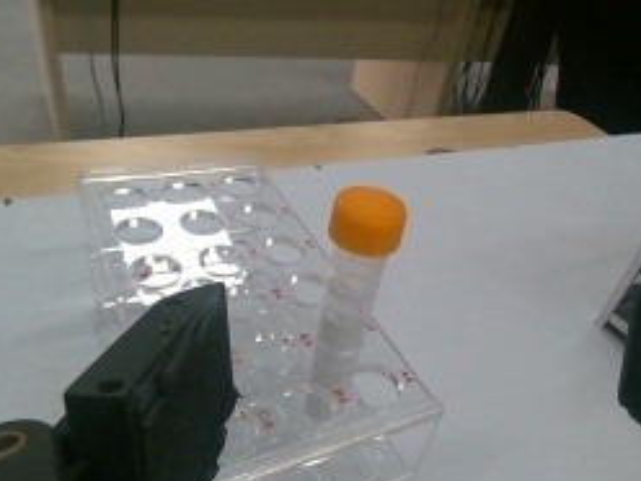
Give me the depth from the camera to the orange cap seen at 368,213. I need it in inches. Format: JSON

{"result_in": 6.1}

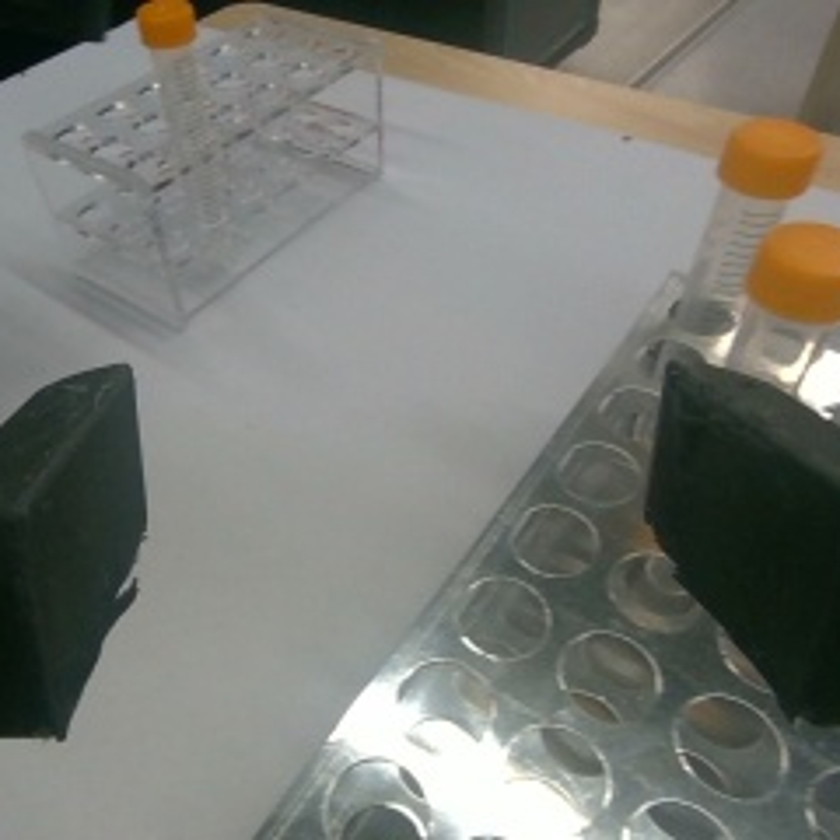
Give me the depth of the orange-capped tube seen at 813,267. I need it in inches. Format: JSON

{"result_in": 5.6}

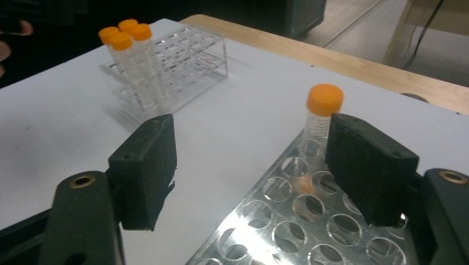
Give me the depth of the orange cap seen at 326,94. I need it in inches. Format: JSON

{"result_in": 5.8}

